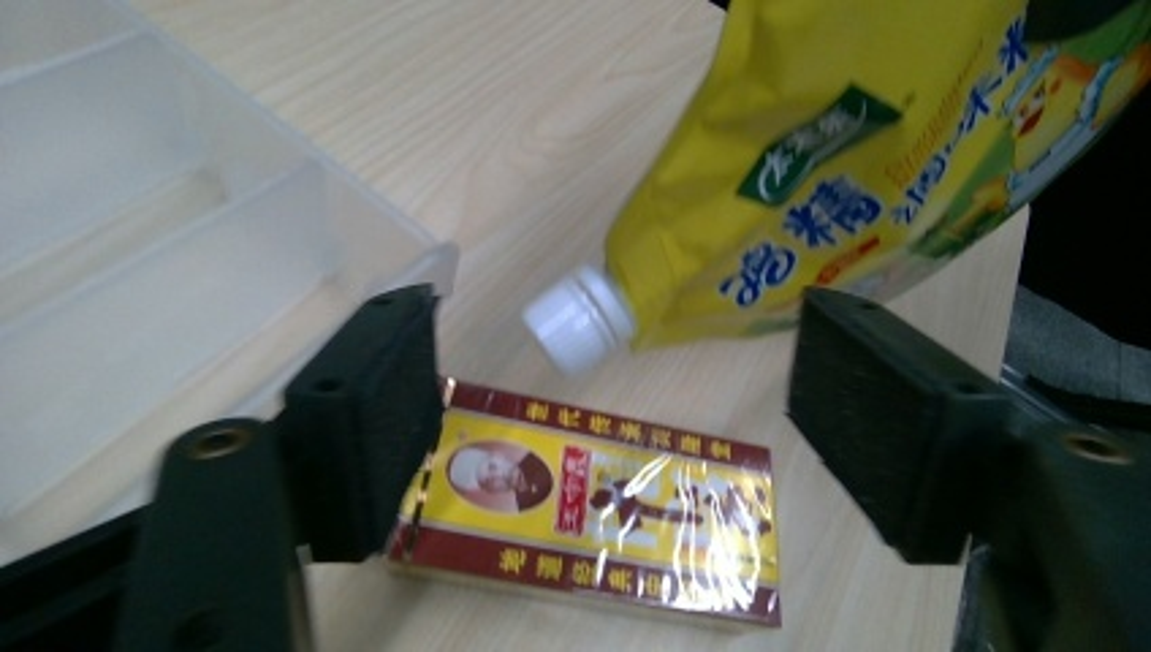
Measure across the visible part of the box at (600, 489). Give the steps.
Real span ≈ 5.8 cm
Edge pixels: (582, 597), (614, 415)
Span in the image = √((614 - 582)² + (597 - 415)²) = 185 px
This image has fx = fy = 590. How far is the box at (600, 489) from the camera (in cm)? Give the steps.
Depth = focal length · real span / span in the image = 590 · 5.8 / 185 = 18.5 cm
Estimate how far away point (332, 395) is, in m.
0.069
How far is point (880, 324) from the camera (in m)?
0.089
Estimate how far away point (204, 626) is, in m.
0.048
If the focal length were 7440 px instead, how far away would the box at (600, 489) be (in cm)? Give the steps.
Depth = focal length · real span / span in the image = 7440 · 5.8 / 185 = 233.3 cm
